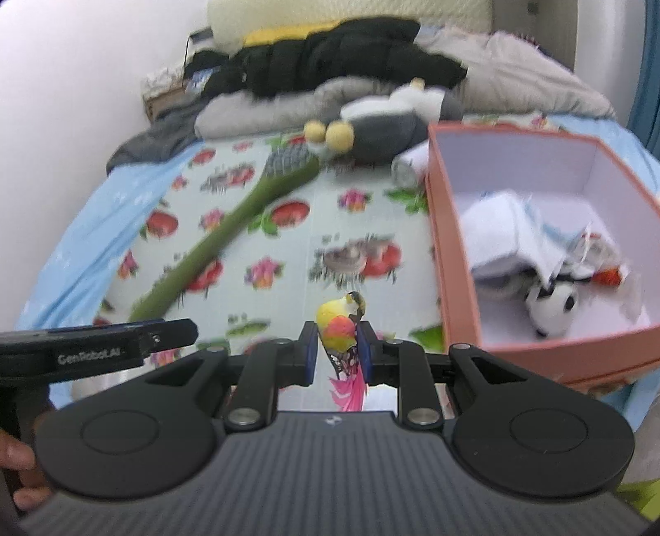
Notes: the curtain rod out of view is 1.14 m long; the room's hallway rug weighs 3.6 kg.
**is the point at (507,230) nearer to camera compared to the long green plush toothbrush at (222,235)
Write 1 for yes and 0 for no.**
1

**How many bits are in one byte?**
Eight bits

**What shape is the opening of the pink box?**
The opening of the pink box is rectangular.

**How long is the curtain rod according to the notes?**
The curtain rod is 1.14 m long.

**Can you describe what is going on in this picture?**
A black gripper is holding a small yellow and pink toy above a bed covered with a fruit-and-flower patterned sheet. An open pink box with a panda toy and other items inside is on the right, and a long green object lies on the left. Bedding and dark fabric are piled at the far end of the bed.

